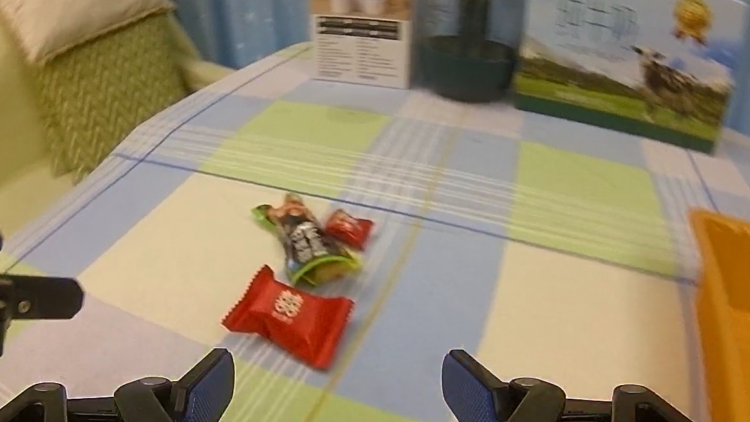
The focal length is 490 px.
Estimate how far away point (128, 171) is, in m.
0.473
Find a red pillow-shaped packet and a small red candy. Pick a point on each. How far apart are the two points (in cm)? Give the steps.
Red pillow-shaped packet: at (289, 316), depth ≈ 28.0 cm
Small red candy: at (348, 227), depth ≈ 35.8 cm
Gap in the image plane ≈ 6.4 cm
Depth gap = 35.8 − 28.0 = 7.8 cm
Total distance = √(gap in the image plane² + depth gap²) = √(6.4² + 7.8²) = 10.1 cm
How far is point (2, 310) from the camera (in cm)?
13.9
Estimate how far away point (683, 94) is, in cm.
44.9
